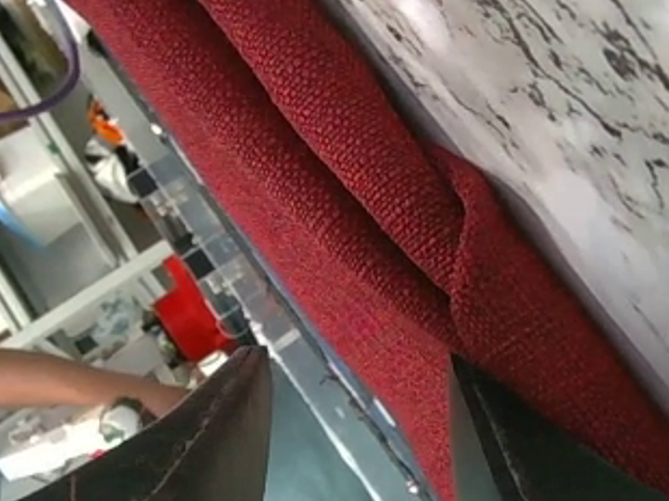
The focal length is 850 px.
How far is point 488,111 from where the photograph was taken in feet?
0.33

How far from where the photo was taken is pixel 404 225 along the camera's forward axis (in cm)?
11.6

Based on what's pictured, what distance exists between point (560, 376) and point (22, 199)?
7.851ft

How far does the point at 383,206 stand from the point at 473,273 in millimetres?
18

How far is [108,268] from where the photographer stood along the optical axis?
2.36 metres

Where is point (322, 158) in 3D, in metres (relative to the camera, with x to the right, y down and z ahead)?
(-0.001, -0.013, 0.120)

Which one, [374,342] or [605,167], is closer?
[605,167]

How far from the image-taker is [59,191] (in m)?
2.34

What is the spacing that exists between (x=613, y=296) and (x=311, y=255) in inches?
1.97

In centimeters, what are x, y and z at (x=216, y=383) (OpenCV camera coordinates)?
(-1.8, 2.0, 13.0)

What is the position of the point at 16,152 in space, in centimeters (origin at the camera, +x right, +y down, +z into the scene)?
(-86.5, -26.7, 237.4)

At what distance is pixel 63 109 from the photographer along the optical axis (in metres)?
2.48

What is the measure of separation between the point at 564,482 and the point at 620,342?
2.6 cm

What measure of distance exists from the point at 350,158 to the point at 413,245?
0.01m

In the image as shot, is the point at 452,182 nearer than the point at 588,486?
No

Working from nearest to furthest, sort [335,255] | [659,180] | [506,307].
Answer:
1. [659,180]
2. [506,307]
3. [335,255]

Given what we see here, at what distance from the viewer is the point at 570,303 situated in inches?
4.15

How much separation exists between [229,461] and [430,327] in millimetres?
34

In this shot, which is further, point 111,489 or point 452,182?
point 452,182

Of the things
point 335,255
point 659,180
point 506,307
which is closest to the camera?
point 659,180

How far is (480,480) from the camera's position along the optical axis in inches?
4.02

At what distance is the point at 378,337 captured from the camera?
13.7 cm

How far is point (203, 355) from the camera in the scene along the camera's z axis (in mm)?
1187
